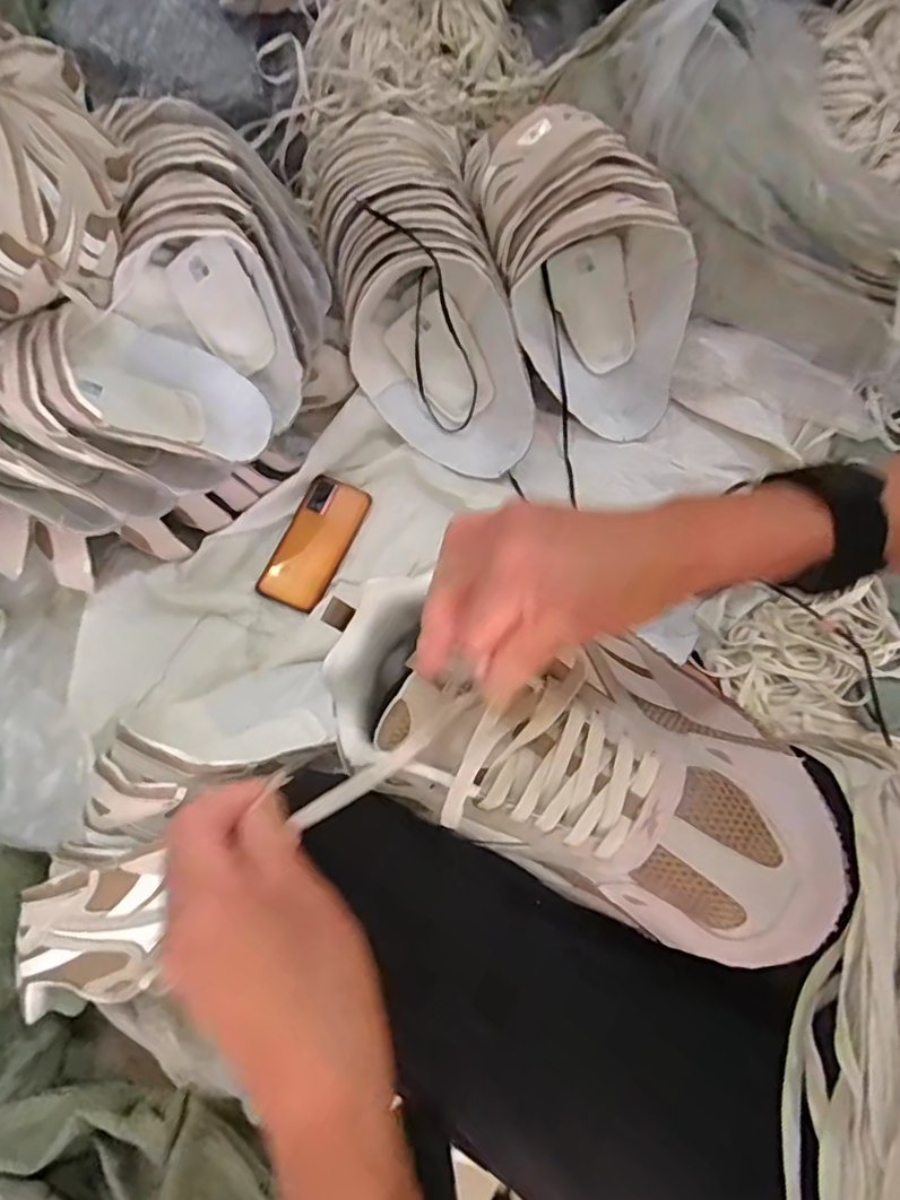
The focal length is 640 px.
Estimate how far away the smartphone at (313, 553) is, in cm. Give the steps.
Opposite edges: (349, 485), (281, 605)
True size parallel to the image plane ≈ 16.4 cm
Size in pixels = √((349 − 281)² + (605 − 485)²) = 138 px
Distance from the camera = focal length × true size / size in pixels = 640 × 16.4 / 138 = 76.1 cm
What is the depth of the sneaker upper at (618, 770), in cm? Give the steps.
Opposite edges: (349, 618), (847, 904)
True size parallel to the image plane ≈ 29.2 cm
Size in pixels = √((847 − 349)² + (904 − 618)²) = 574 px
Distance from the camera = focal length × true size / size in pixels = 640 × 29.2 / 574 = 32.6 cm
